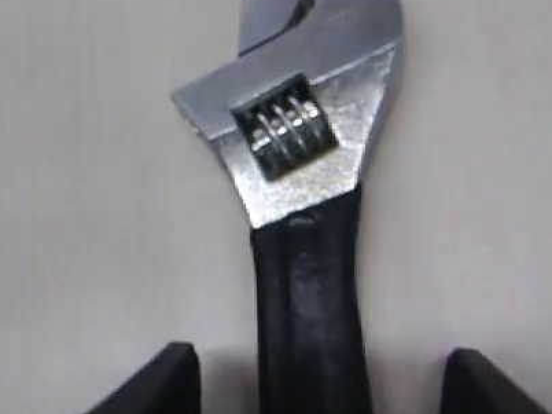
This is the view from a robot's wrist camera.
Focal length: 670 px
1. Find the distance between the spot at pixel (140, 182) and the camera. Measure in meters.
about 0.140 m
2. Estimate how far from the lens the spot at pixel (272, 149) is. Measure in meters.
about 0.134 m
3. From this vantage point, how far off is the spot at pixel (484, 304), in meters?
about 0.122 m
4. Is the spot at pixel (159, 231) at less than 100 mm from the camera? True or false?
false
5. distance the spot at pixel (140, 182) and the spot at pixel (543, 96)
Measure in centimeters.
about 8.2 cm
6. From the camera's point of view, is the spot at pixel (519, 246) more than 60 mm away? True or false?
true
